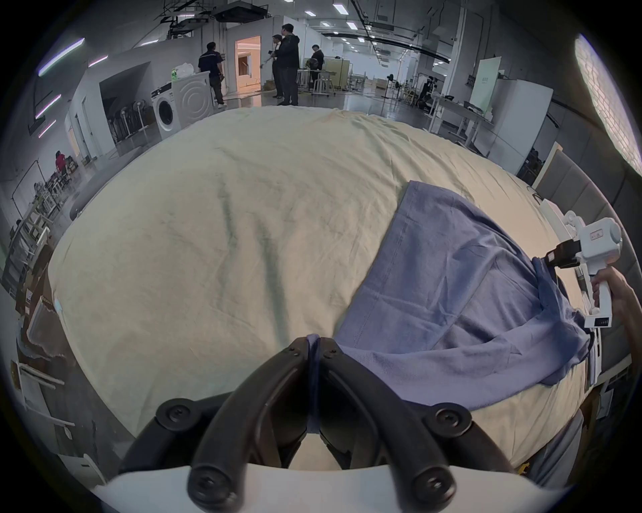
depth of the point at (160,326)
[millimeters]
About 148 mm.
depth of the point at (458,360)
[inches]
5.5 in or so.
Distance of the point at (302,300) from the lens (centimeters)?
I'd say 18.1 cm.
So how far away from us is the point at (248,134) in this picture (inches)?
17.8 in.
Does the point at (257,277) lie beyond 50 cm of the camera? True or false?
false
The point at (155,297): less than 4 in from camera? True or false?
false
